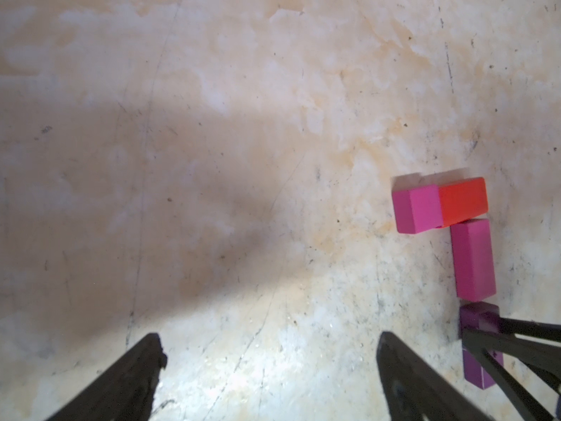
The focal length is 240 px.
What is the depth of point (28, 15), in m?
0.104
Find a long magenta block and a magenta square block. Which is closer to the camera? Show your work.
Long magenta block: pixel (474, 259), depth ≈ 19.2 cm
Magenta square block: pixel (417, 210), depth ≈ 16.9 cm
Compare the depths: 16.9 < 19.2
Answer: magenta square block
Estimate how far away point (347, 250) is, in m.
0.164
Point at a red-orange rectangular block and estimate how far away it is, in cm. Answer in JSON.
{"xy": [463, 200], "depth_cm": 18.8}
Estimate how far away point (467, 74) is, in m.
0.219
